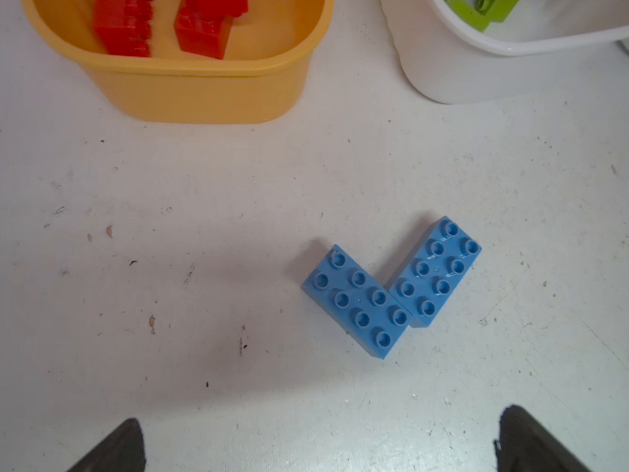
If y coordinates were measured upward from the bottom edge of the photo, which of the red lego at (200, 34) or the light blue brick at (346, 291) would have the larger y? the red lego
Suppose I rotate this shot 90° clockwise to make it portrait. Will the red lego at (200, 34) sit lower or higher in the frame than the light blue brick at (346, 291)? higher
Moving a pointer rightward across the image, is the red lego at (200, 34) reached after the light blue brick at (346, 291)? no
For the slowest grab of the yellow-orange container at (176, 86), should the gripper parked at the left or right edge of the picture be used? right
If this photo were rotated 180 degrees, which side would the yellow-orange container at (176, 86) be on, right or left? right
